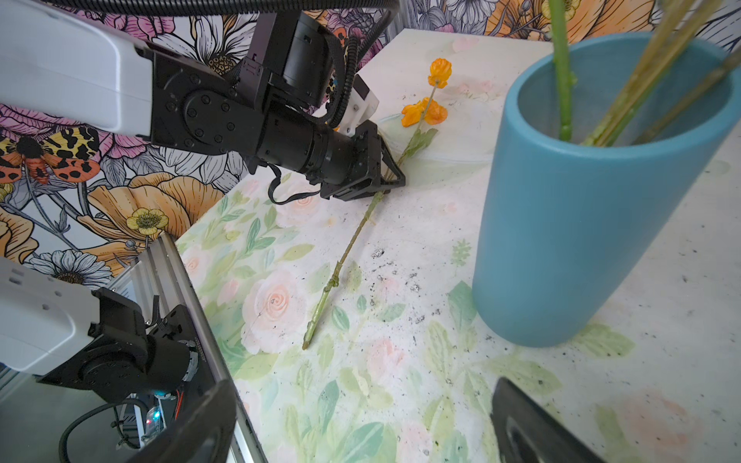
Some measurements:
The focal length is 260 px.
Looking at the picture, what's the actual width of the pink flower at <384, 355>?
3.7 centimeters, roughly.
Give an estimate of the distance between the blue vase at <580, 206> and the orange flower at <441, 70>.
The distance is about 37.8 centimeters.
Please report the distance between the lens and the orange flower at <441, 70>.
It's 39.8 centimeters away.
From this vantage point, how far off is the pink flower at <384, 355>?
Roughly 29.1 centimeters from the viewpoint.
